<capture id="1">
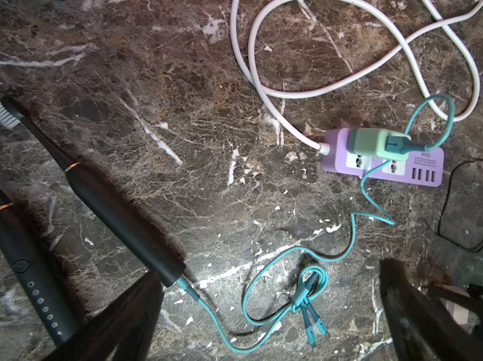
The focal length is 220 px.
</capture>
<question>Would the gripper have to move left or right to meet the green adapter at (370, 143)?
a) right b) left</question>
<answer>a) right</answer>
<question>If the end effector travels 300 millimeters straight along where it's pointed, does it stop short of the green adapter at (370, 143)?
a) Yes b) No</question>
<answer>b) No</answer>
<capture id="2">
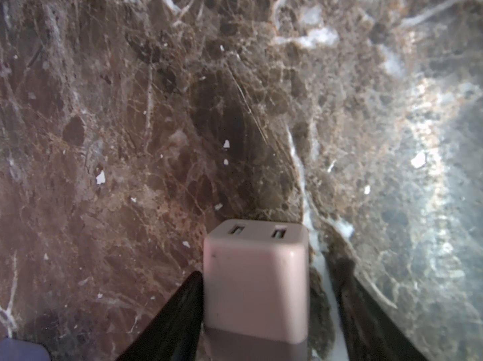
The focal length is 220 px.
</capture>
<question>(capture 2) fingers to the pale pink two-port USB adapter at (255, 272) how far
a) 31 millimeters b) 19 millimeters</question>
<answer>b) 19 millimeters</answer>
